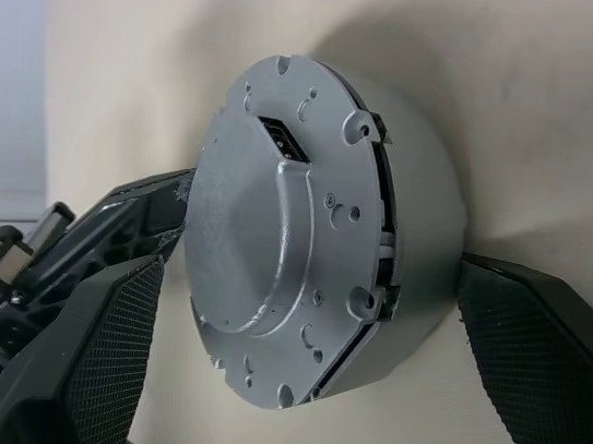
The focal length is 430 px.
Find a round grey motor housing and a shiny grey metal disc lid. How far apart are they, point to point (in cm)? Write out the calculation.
Round grey motor housing: pixel (413, 232), depth ≈ 8.1 cm
Shiny grey metal disc lid: pixel (279, 232), depth ≈ 8.9 cm
Offset in the image plane ≈ 2.5 cm
Depth offset = 8.9 − 8.1 = 0.8 cm
Total distance = √(offset in the image plane² + depth offset²) = √(2.5² + 0.8²) = 2.6 cm
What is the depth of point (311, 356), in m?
0.089
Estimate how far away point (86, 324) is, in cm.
6.5
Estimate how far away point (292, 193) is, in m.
0.091
